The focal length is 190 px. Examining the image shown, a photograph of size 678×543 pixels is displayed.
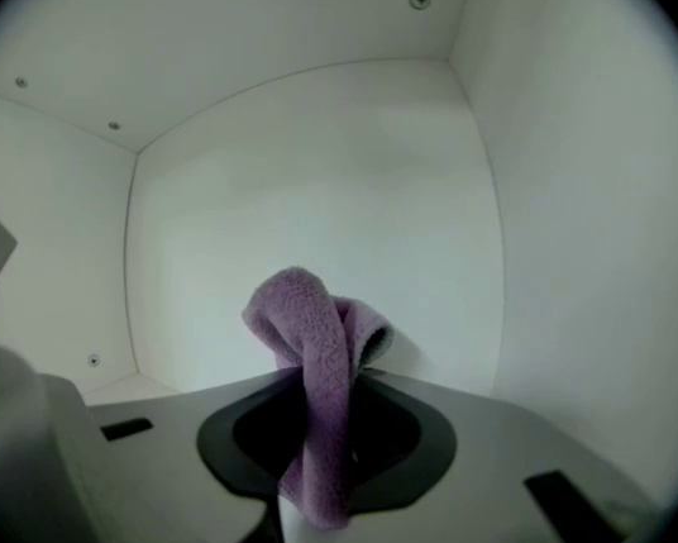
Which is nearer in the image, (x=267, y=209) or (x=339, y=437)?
(x=339, y=437)

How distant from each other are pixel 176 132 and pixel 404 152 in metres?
0.241

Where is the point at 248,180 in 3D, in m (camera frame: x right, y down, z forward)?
(-0.070, -0.072, 0.132)

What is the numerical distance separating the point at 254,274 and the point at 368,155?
116mm

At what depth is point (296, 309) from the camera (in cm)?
8.8

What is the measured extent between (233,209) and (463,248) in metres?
0.168

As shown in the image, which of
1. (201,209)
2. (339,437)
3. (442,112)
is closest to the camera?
(339,437)

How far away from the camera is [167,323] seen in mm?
148

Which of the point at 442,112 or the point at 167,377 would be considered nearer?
the point at 442,112

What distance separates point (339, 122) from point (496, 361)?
8.02 inches

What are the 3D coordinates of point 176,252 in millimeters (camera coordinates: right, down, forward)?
(-152, -19, 145)

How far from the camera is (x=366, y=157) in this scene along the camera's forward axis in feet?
0.390

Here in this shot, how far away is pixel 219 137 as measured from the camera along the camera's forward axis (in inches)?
5.35

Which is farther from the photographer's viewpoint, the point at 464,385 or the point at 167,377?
the point at 167,377

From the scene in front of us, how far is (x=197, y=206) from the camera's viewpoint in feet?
0.459

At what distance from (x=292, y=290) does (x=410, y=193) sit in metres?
0.095

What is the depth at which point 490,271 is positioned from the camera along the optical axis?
10.8 centimetres

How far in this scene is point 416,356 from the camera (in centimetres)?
11.6

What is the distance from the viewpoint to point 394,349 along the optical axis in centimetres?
11.8

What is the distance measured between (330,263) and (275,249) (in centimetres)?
4.1

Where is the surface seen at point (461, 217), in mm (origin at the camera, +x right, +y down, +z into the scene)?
(79, -35, 111)

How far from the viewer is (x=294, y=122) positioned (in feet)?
0.411

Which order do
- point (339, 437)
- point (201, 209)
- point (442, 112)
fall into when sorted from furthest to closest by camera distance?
point (201, 209) → point (442, 112) → point (339, 437)
